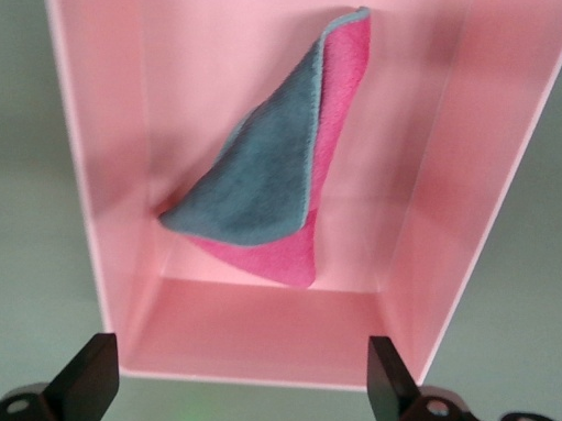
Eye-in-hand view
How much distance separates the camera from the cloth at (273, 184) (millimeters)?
316 mm.

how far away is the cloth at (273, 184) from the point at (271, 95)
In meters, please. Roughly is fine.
0.07 m.

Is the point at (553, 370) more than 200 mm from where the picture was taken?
Yes.

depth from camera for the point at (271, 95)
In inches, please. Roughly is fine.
12 in.

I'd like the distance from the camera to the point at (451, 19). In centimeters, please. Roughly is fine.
28 cm.

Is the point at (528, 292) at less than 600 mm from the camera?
Yes.

